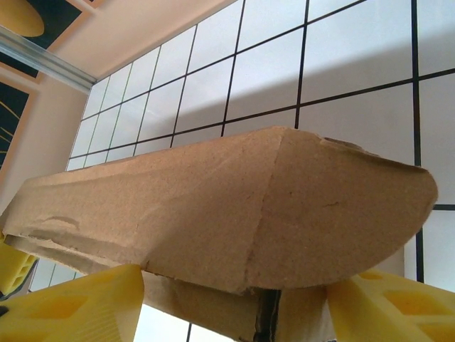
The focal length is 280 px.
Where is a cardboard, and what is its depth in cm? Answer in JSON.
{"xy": [280, 208], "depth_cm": 7.2}
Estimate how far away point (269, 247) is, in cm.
7.0
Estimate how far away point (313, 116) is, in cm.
26.7
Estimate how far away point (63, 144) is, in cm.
71.6
